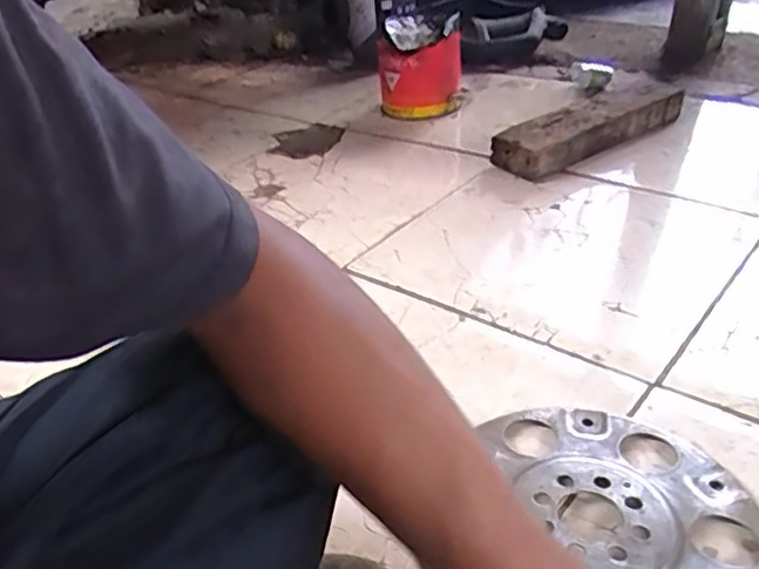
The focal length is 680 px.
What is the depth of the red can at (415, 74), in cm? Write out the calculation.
Endpoints: (419, 16), (419, 121)
Real span ≈ 20.3 cm
Span in pixels = 121 − 16 = 105 px
Distance = focal length × real span ÷ span in pixels = 680 × 20.3 ÷ 105 = 131.5 cm
